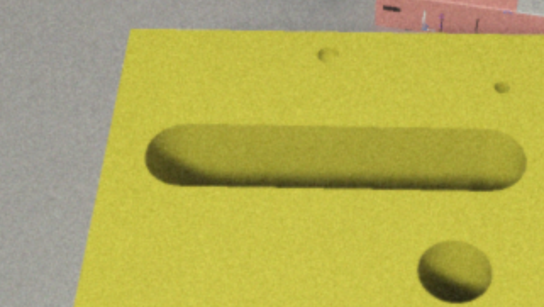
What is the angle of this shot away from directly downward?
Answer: 40 deg.
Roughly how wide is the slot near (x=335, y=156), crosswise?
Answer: 0.024m.
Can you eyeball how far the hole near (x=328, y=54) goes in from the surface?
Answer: 0.003m.
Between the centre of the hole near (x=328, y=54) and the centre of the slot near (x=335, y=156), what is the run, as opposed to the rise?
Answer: 0.042m.
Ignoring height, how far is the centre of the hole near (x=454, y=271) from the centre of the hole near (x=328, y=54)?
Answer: 0.090m.
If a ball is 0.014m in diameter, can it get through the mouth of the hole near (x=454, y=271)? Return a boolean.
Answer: True
